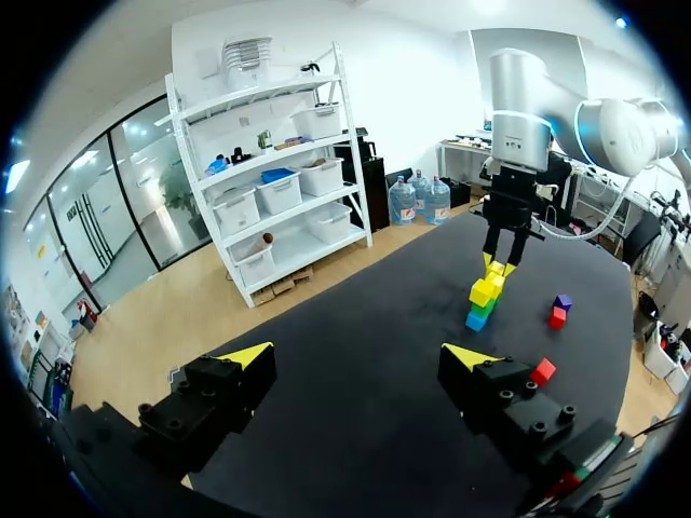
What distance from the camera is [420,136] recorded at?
237.3 cm

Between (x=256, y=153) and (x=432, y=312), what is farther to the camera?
(x=256, y=153)

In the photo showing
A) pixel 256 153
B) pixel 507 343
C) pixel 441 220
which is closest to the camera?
pixel 507 343

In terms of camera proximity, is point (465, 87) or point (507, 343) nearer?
point (507, 343)

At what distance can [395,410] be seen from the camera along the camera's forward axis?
0.894 feet

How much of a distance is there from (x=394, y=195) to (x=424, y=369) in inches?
75.20

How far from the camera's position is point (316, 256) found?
167.8 centimetres

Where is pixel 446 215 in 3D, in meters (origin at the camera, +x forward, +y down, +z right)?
(2.040, -0.469, 0.875)

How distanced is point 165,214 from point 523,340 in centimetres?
326.7

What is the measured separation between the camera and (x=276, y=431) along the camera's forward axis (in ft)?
0.846

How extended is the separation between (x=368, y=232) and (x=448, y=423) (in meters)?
1.712

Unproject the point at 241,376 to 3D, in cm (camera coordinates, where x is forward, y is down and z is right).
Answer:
(7.3, 4.4, -4.4)

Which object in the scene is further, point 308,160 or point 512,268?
point 308,160

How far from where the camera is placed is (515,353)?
29.6 centimetres

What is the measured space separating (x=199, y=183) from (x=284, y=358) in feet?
3.935

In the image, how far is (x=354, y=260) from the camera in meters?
1.801

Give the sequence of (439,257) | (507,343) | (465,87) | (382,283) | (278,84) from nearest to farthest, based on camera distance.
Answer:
(507,343), (382,283), (439,257), (278,84), (465,87)

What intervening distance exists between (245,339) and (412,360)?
32.9cm

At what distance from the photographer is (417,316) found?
409mm

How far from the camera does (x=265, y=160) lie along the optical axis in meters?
1.226

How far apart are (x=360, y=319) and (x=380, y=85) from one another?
2.467 meters

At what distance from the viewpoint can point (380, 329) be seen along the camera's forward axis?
39.9 cm

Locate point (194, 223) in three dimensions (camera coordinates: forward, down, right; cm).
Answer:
(235.6, -51.3, -206.3)
